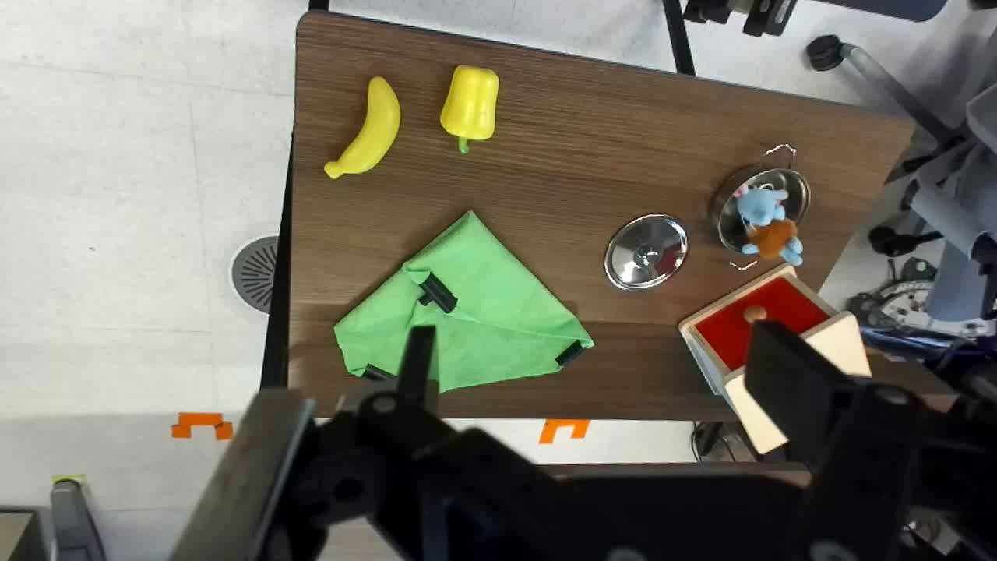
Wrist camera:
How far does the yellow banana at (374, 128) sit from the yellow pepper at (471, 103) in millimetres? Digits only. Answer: 86
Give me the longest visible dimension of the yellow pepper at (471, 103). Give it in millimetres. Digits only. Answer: 77
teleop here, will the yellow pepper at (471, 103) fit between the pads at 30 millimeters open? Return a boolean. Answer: False
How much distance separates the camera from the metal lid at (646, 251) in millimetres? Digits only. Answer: 625
